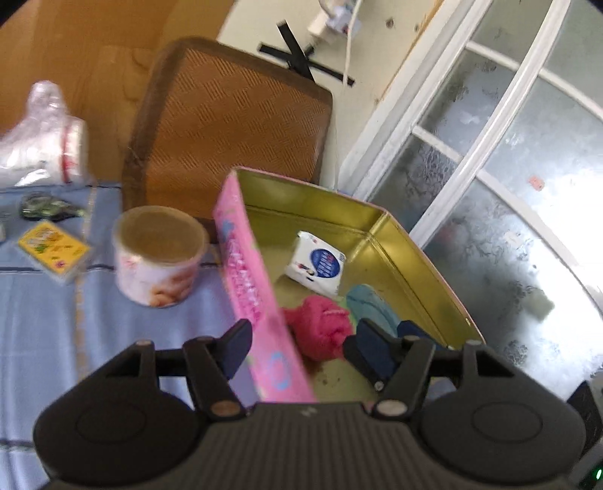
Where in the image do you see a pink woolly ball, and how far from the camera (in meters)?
[320, 328], 0.234 meters

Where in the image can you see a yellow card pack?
(54, 250)

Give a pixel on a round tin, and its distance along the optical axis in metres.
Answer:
(160, 256), 0.197 metres

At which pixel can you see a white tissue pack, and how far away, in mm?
[316, 264], 350 mm

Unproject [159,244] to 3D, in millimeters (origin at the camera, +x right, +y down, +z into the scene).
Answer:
(-121, -11, 206)

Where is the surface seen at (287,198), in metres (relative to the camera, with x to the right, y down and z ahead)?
(-0.030, -0.085, 0.401)

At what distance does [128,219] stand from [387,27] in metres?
0.595

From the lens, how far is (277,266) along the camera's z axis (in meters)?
0.335

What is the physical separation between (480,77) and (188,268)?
25.78 inches

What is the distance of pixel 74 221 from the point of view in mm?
228

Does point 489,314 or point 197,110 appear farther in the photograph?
point 489,314

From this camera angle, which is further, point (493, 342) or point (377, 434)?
point (493, 342)

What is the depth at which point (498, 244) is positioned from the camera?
0.428 m

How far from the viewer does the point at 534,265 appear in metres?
0.375

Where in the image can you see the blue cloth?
(56, 339)

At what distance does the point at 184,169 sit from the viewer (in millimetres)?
390

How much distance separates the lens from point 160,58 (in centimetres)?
27.6

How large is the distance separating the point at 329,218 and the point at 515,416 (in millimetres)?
430

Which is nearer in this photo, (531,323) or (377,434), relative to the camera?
(377,434)

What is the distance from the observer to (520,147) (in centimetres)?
37.4

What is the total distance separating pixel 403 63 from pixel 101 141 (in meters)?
0.633

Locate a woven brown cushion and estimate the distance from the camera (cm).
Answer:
(230, 124), 39.3 cm

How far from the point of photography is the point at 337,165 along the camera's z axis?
2.161 feet
